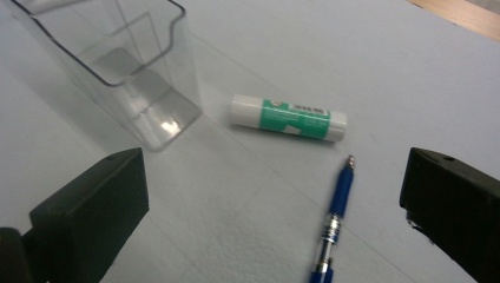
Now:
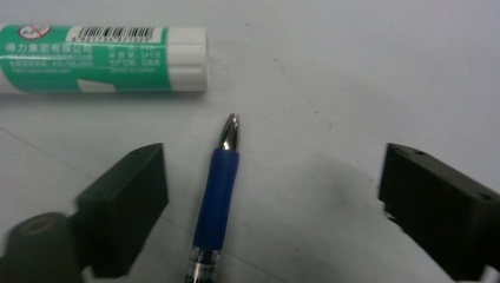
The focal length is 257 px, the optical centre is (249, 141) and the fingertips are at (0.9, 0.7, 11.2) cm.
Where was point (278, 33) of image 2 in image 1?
[373, 122]
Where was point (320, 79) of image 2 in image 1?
[395, 147]
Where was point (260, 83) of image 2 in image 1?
[363, 144]
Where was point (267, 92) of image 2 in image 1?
[366, 149]
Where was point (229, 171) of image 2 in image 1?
[349, 180]
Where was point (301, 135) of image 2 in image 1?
[385, 174]
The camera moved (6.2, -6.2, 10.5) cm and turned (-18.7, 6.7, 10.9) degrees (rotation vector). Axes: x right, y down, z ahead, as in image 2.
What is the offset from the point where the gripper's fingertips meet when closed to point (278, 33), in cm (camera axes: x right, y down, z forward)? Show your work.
In image 1: (373, 122)
Lens distortion: small
Corrected for the turn = (373, 122) rotated by (18.7, -6.7, -10.9) degrees = (333, 14)
Disparity in x = 333 - 278 = 55 px
Pixels from centre = 333 - 249 = 84 px
Depth = (focal length * move right - pixels from centre * move ahead) / disparity = (257 * 6.2 - 84 * 10.5) / 55 = (1593.4 - 882) / 55 = 711.4 / 55 = 12.9 cm
Right of the camera = (x - centre x) * depth / focal length = (278 - 249) * 12.9 / 257 = 1.5 cm
Down from the camera = (y - centre y) * depth / focal length = (33 - 141) * 12.9 / 257 = -5.4 cm
From the fingertips = (right, down, depth) - fingertips = (1.5, -5.4, 12.9) - (0.9, 0.7, 11.2) = (0.6, -6.1, 1.7) cm
Between the fingers? no
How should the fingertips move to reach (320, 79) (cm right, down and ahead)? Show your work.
In image 1: (395, 147)
Lens distortion: small
Corrected for the turn = (395, 147) rotated by (18.7, -6.7, -10.9) degrees = (356, 37)
Disparity in y = 37 - 79 = -42 px
Pixels from centre = 37 - 141 = -104 px
Depth = (focal length * move down - pixels from centre * move ahead) / disparity = (257 * (-6.2) - (-104) * 10.5) / (-42) = (-1593.4 - (-1092)) / (-42) = -501.4 / (-42) = 11.9 cm
Right of the camera = (x - centre x) * depth / focal length = (320 - 249) * 11.9 / 257 = 3.3 cm
Down from the camera = (y - centre y) * depth / focal length = (79 - 141) * 11.9 / 257 = -2.9 cm
From the fingertips = (right, down, depth) - fingertips = (3.3, -2.9, 11.9) - (0.9, 0.7, 11.2) = (2.4, -3.6, 0.7) cm
Between the fingers? no
